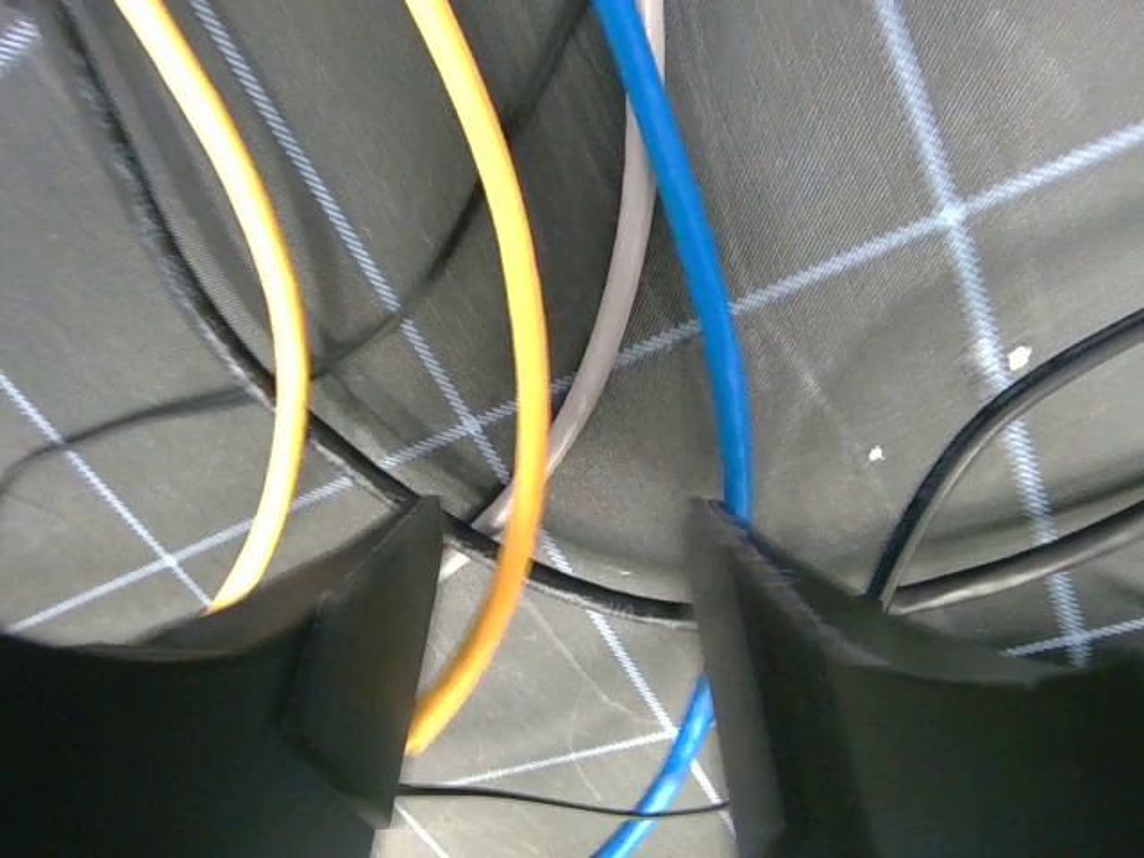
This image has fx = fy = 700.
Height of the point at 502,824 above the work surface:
0 mm
